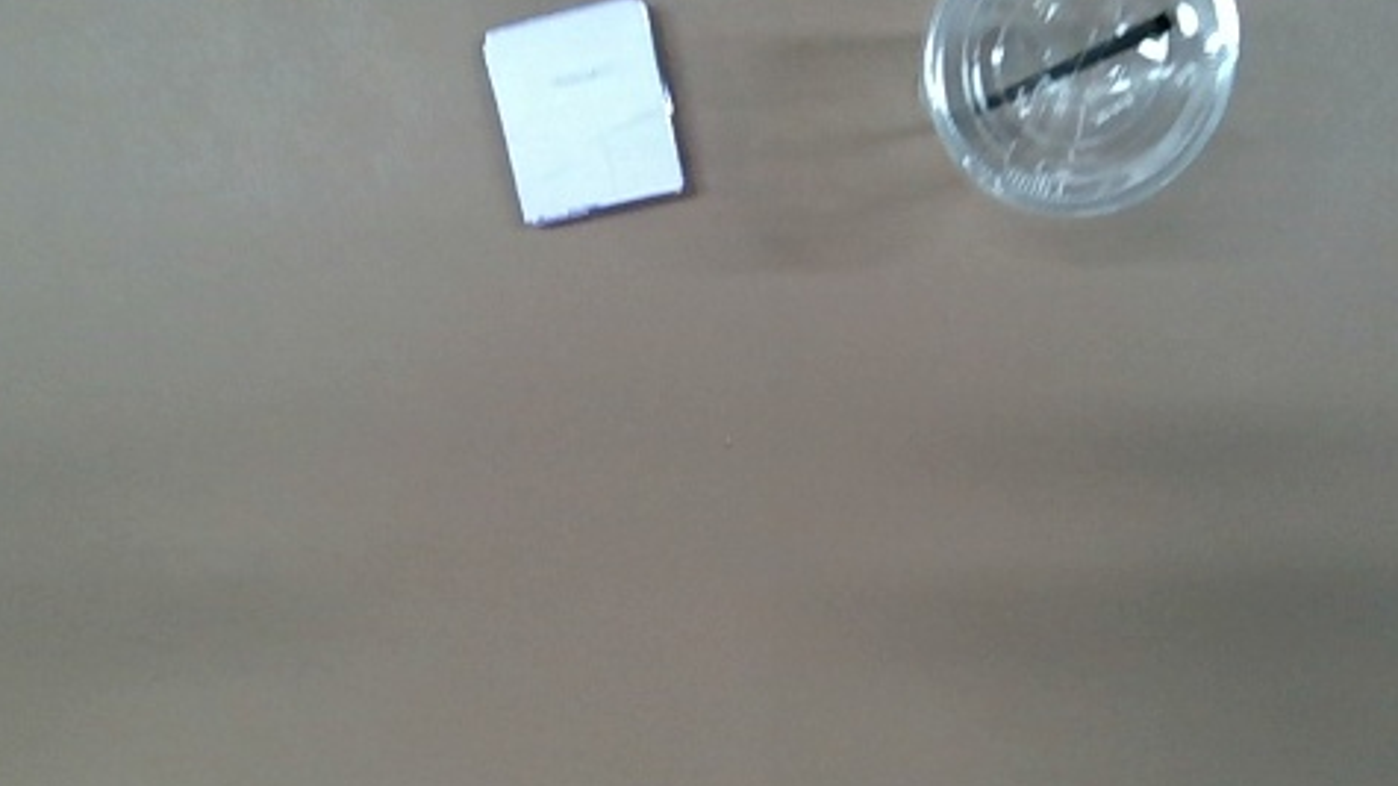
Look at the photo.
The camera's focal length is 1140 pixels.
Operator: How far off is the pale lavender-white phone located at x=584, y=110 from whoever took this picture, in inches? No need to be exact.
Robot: 20
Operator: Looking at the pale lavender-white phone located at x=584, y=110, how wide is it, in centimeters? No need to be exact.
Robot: 8
